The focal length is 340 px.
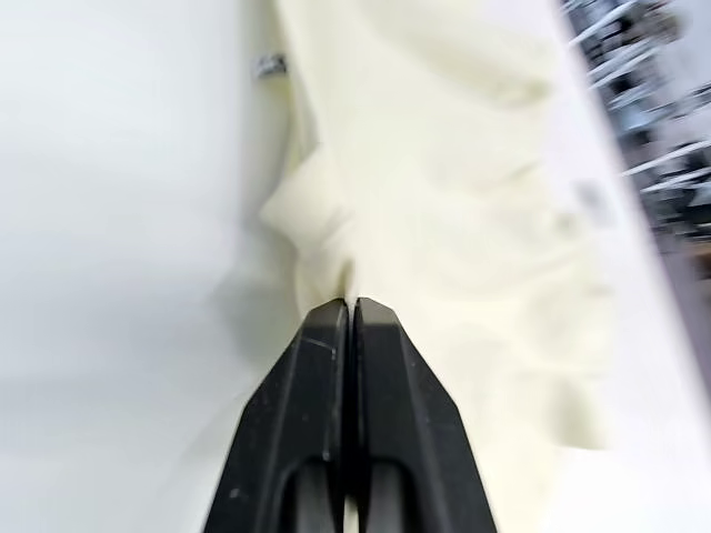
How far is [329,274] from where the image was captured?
0.10 meters

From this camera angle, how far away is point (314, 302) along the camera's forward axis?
0.10 metres

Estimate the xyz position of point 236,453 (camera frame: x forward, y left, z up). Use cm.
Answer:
(5.7, 2.0, -2.8)

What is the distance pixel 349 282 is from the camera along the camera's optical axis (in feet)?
0.29

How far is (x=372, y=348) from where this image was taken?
6.8cm

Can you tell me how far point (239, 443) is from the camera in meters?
0.06

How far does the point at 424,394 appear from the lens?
0.06 meters

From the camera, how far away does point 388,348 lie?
0.226ft

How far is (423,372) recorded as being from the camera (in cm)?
6.6

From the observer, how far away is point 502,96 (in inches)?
11.94
